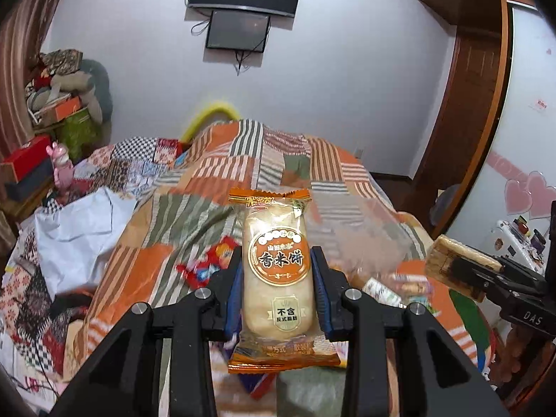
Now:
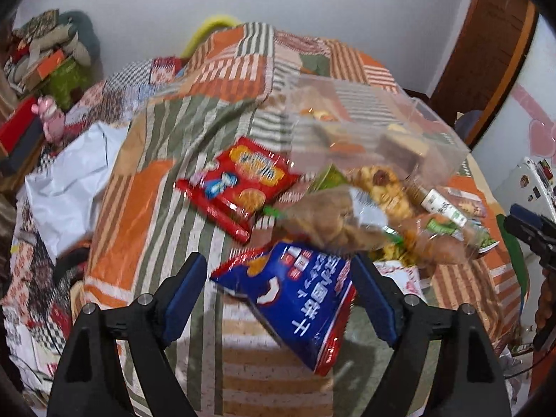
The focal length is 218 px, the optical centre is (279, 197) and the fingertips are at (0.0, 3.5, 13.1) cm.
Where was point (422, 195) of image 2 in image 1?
[362, 283]
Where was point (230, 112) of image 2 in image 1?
[219, 214]
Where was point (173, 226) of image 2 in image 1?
[170, 295]
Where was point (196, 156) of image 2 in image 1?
[190, 246]
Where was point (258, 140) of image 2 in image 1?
[238, 239]
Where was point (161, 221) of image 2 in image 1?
[161, 290]
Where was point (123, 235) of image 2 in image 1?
[129, 294]
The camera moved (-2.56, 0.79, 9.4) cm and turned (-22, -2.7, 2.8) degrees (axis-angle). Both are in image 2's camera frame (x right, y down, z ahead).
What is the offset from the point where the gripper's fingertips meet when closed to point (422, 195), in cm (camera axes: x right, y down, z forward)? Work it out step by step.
In image 1: (362, 283)
Lens distortion: too large to triangulate
Estimated depth ≈ 21.5 cm
Right of the camera ≈ 16.8 cm
Down from the camera ≈ -0.3 cm
From the fingertips = (right, down, depth) − fingertips = (16.8, -0.3, 21.5) − (0.0, 3.5, 13.1) = (16.8, -3.8, 8.4) cm
Between the fingers? no
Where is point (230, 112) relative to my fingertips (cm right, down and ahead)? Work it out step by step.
In image 1: (219, 214)
Lens distortion: too large to triangulate
Estimated depth ≈ 29.3 cm
Right of the camera ≈ -7.1 cm
Down from the camera ≈ -12.2 cm
From the fingertips = (right, down, depth) − fingertips = (-7.1, -12.2, 29.3) − (0.0, 3.5, 13.1) = (-7.1, -15.7, 16.2) cm
Between the fingers? no
